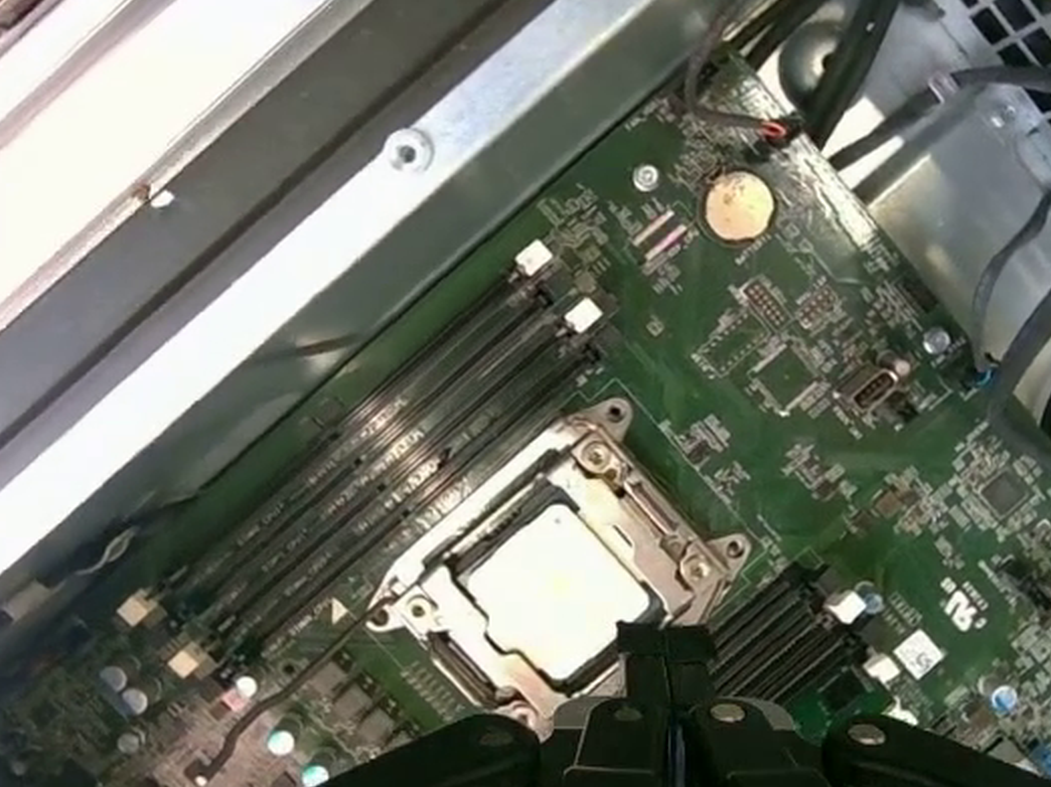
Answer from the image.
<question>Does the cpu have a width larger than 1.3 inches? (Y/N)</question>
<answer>Y</answer>
